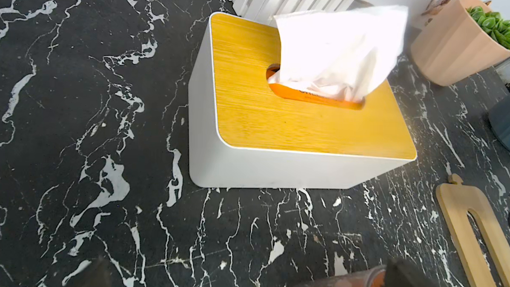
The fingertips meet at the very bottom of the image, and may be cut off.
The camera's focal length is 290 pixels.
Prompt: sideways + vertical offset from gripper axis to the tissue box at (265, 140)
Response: 1.0 cm to the right, then 2.5 cm down

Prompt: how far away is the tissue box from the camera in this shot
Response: approx. 21.2 cm

